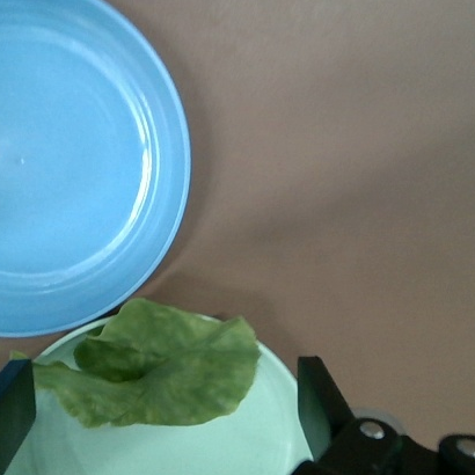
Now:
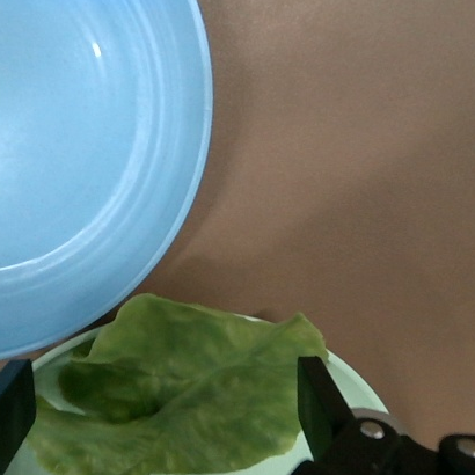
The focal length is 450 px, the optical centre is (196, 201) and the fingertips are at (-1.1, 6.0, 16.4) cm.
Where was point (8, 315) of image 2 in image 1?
[44, 306]
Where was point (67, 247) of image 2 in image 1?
[87, 262]
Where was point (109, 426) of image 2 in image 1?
[109, 383]
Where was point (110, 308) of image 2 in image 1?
[116, 305]
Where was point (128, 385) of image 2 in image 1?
[123, 358]
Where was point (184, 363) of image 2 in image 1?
[162, 345]
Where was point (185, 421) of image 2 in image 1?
[161, 385]
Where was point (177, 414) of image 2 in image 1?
[155, 380]
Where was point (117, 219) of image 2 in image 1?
[122, 245]
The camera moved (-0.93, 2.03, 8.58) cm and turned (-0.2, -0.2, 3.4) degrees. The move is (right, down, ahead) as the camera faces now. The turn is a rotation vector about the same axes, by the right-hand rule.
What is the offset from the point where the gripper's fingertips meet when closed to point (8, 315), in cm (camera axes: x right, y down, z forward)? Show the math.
Match in image 1: (44, 306)
Lens distortion: small
Corrected for the turn = (44, 306) rotated by (0.2, 0.2, -3.4) degrees = (52, 313)
Parallax in x = 52 - 8 = 44 px
Pixels from centre = 52 - 196 = -144 px
Depth = (focal length * move right - pixels from centre * move ahead) / parallax = (450 * (-0.93) - (-144) * 8.58) / 44 = (-418.5 - (-1235.52)) / 44 = 817.02 / 44 = 18.6 cm
Right of the camera = (x - centre x) * depth / focal length = (8 - 196) * 18.6 / 450 = -7.8 cm
Down from the camera = (y - centre y) * depth / focal length = (315 - 201) * 18.6 / 450 = 4.7 cm
From the fingertips = (right, down, depth) - fingertips = (-7.8, 4.7, 18.6) - (-1.1, 6.0, 16.4) = (-6.7, -1.3, 2.2) cm
Would the fingertips close on that exact spot? no
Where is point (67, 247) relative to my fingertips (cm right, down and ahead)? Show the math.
Match in image 1: (87, 262)
Lens distortion: small
Corrected for the turn = (87, 262) rotated by (0.2, 0.2, -3.4) degrees = (92, 267)
Parallax in x = 92 - 67 = 25 px
Pixels from centre = 92 - 196 = -104 px
Depth = (focal length * move right - pixels from centre * move ahead) / parallax = (450 * (-0.93) - (-104) * 8.58) / 25 = (-418.5 - (-892.32)) / 25 = 473.82 / 25 = 19.0 cm
Right of the camera = (x - centre x) * depth / focal length = (67 - 196) * 19.0 / 450 = -5.4 cm
Down from the camera = (y - centre y) * depth / focal length = (247 - 201) * 19.0 / 450 = 1.9 cm
From the fingertips = (right, down, depth) - fingertips = (-5.4, 1.9, 19.0) - (-1.1, 6.0, 16.4) = (-4.3, -4.1, 2.6) cm
Would the fingertips close on that exact spot? no
